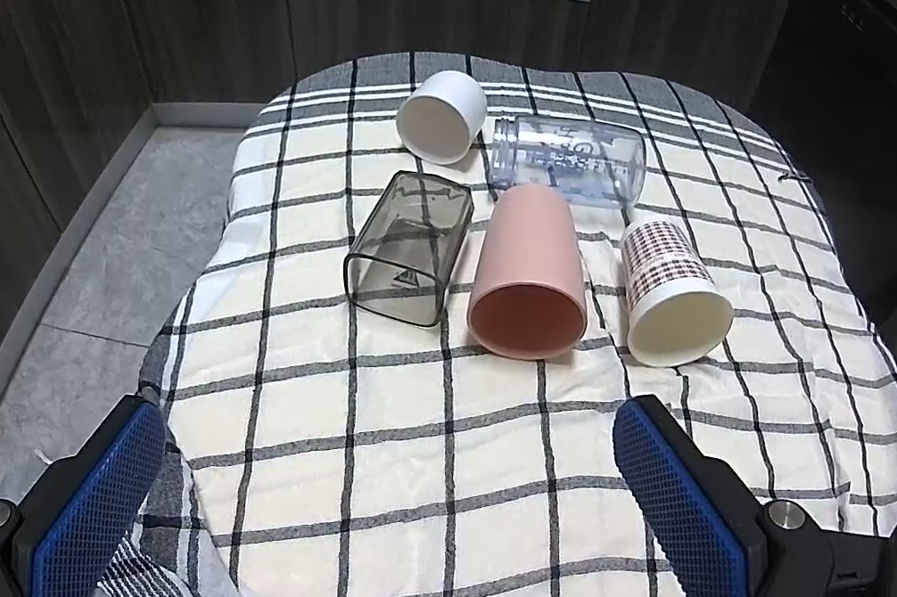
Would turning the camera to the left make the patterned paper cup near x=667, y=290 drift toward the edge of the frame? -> yes
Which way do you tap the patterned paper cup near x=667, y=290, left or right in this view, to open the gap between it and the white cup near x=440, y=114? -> right
